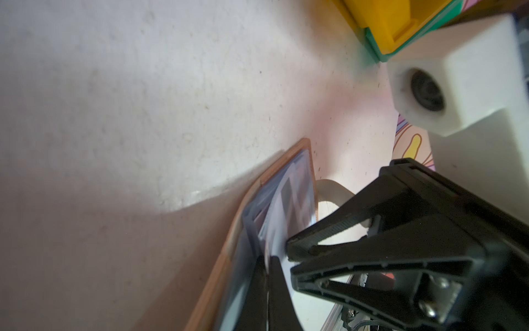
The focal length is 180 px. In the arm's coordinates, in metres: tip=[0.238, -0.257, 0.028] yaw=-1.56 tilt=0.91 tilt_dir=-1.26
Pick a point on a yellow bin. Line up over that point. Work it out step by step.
Yellow bin: at (394, 18)
Going straight down, the gripper lands at: (245, 254)
Offset right in the picture ≈ 0.114 m
Offset up in the picture ≈ 0.136 m
Picture right, in the arm's axes = (cos(yaw), sin(yaw)) = (cos(-1.56), sin(-1.56)) = (0.011, -1.000)
Picture up, in the arm's axes = (-sin(yaw), cos(yaw)) = (1.000, 0.011)
Move = offset right × picture right + offset up × picture up = 0.114 × (0.011, -1.000) + 0.136 × (1.000, 0.011) = (0.137, -0.113) m
Goal = tip + move = (0.238, -0.257) + (0.137, -0.113) = (0.375, -0.370) m
Distance to move = √(0.137² + (-0.113)²) = 0.178 m
Already lined up (within 0.02 m)? 0.178 ≥ 0.02, so no
